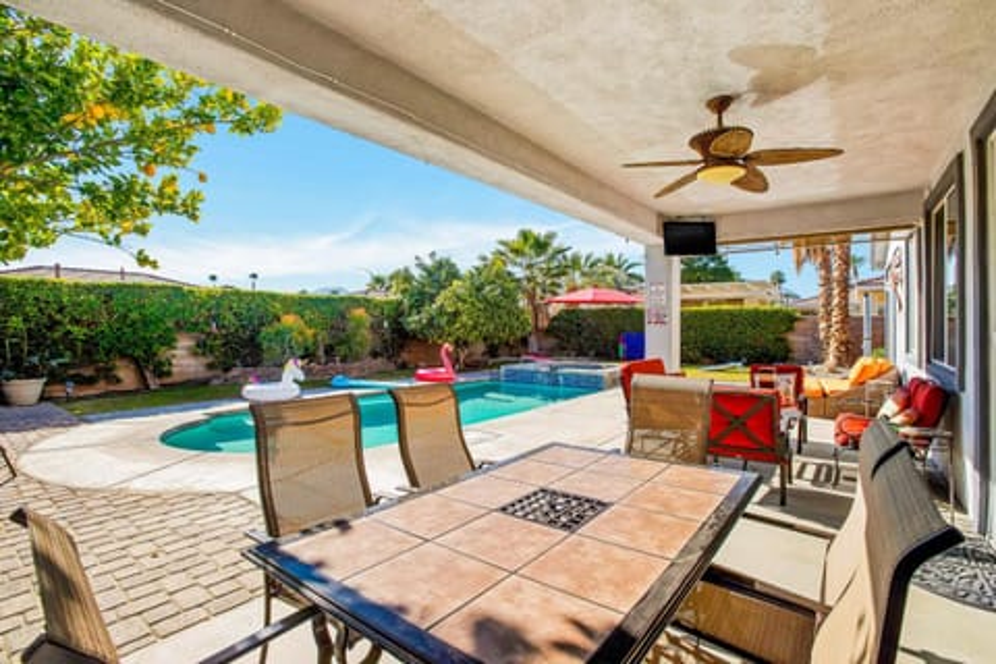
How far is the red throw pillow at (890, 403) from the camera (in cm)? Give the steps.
Opposite edges: (877, 417), (907, 392)
Actual span ≈ 36.7 cm
Span in the image = √((907 − 877)² + (417 − 392)²) = 39 px
Focal length ≈ 490 px
Depth = focal length × actual span / span in the image = 490 × 36.7 / 39 = 461.1 cm
